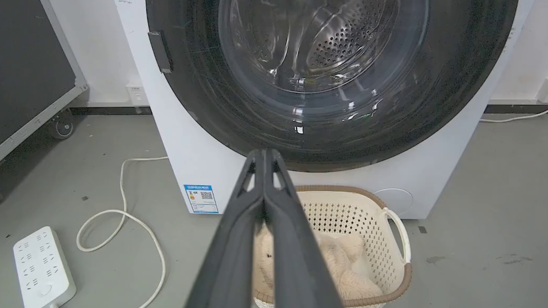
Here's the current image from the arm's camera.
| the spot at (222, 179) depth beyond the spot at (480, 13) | 11.2 inches |
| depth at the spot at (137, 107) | 45.0 inches |
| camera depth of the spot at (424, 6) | 13.7 inches |
